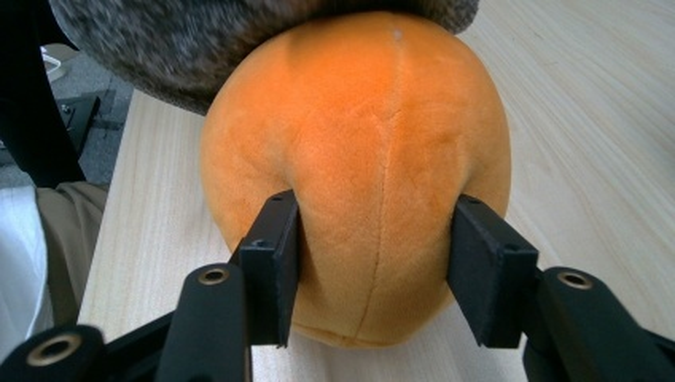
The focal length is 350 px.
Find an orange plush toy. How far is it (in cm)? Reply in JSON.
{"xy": [357, 120], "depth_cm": 8.2}
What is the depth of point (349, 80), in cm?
8.4
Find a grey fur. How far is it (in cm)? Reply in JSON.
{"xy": [174, 43], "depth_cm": 12.9}
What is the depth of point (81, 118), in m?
1.169
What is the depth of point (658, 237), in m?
0.183
